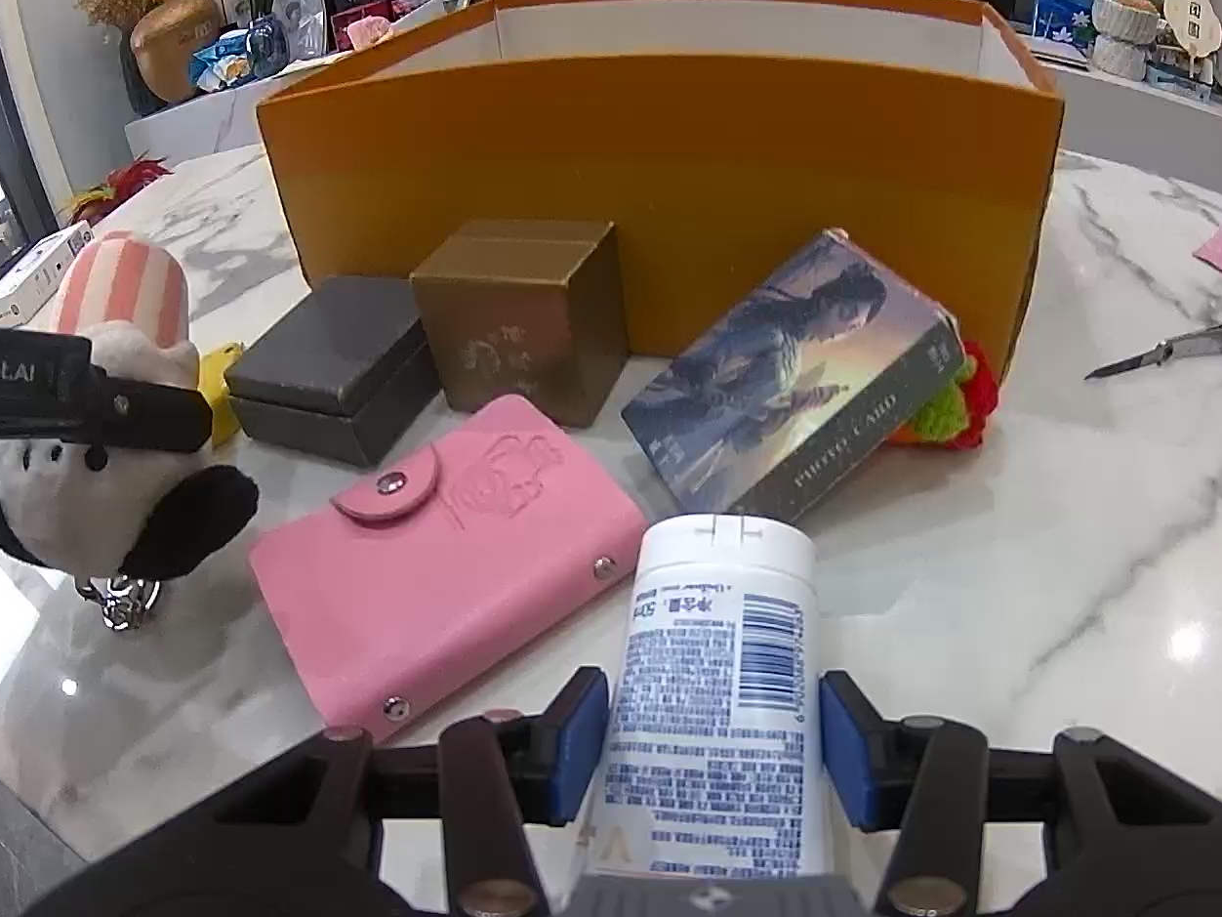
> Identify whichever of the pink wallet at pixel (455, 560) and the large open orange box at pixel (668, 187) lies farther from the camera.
the large open orange box
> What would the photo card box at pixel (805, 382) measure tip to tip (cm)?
approximately 8.6cm
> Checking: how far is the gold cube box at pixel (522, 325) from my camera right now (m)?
approximately 0.217m
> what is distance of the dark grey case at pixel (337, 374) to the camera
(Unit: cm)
approximately 22.0cm
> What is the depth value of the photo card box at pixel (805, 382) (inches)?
approximately 7.5in
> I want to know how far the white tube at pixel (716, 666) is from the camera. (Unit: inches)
approximately 5.1in
